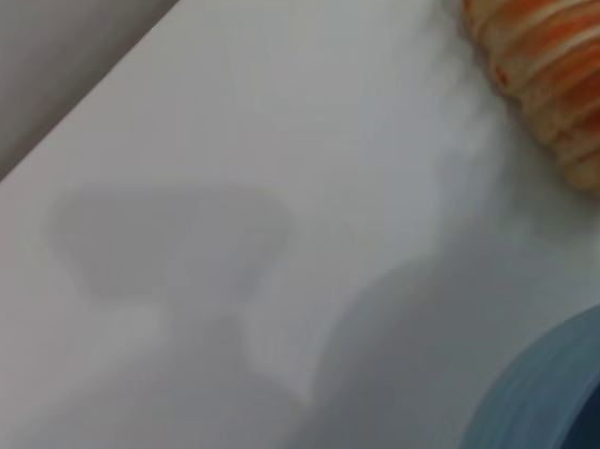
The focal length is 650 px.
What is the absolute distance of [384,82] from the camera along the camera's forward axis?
32.7cm

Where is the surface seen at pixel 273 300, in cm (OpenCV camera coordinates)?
(-1.2, 3.4, 29.1)

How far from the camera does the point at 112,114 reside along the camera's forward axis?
0.318m

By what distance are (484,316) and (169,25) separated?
210mm

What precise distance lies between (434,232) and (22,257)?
0.188 meters

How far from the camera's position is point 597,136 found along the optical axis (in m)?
0.277

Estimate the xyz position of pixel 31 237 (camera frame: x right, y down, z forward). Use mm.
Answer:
(-122, 6, 298)

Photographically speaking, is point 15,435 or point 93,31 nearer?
point 15,435

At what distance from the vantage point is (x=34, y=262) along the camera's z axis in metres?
0.294

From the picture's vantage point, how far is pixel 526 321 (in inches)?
11.43

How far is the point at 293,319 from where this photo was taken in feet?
0.945

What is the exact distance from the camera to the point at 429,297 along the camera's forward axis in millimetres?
293

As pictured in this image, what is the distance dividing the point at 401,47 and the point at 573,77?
0.085 m

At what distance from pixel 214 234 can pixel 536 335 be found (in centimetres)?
14.8

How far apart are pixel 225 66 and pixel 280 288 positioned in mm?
118

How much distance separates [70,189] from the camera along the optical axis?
0.306m

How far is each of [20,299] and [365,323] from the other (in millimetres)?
152

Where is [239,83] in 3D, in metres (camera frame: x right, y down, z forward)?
(-0.030, -0.071, 0.325)

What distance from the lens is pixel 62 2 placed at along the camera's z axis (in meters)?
0.303
